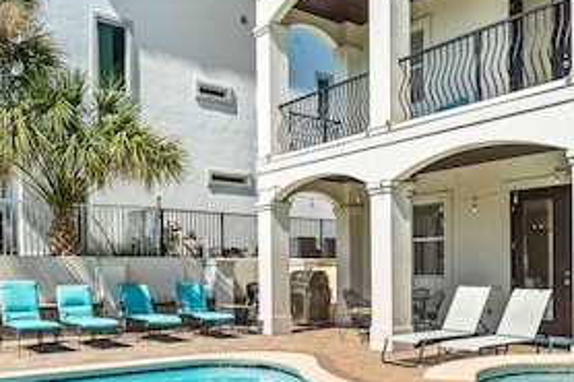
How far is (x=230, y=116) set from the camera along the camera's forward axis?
743 inches

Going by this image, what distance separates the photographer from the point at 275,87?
1301cm

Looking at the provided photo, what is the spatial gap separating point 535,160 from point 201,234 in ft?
29.1

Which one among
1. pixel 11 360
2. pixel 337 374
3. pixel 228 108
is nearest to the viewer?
pixel 337 374

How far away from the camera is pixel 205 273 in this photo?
50.0 feet

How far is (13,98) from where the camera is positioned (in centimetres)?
1351

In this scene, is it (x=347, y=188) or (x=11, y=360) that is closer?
(x=11, y=360)

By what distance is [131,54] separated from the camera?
56.8 ft

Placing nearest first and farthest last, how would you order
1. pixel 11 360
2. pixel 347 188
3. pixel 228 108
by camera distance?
pixel 11 360 < pixel 347 188 < pixel 228 108

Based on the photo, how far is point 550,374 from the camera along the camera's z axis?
591cm

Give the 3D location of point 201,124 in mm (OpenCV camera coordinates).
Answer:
(-2310, -1741, 18259)

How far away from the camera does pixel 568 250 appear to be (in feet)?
33.9

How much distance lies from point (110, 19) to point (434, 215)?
9.78 meters

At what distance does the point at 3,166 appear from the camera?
12240 mm

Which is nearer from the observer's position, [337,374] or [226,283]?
[337,374]

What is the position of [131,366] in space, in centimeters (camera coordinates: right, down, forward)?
(-226, 261, 916)

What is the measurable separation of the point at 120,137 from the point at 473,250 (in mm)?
7388

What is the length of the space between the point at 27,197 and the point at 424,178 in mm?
8616

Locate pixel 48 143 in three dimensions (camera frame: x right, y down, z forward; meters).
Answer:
(-4.45, -0.81, 12.60)

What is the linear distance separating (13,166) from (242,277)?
18.6 ft

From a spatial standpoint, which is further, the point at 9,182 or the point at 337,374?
the point at 9,182

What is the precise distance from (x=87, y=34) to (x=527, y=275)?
12077 mm

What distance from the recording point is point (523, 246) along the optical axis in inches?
439
